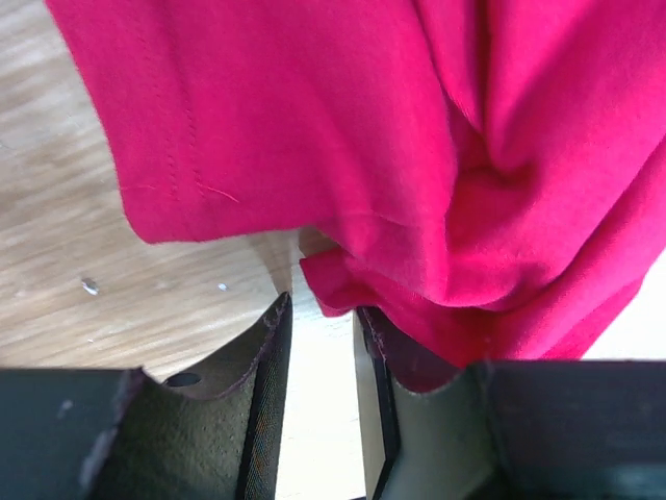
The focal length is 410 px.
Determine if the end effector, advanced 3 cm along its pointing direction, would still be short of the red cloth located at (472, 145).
No.
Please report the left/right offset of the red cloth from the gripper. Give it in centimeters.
4.2 to the right
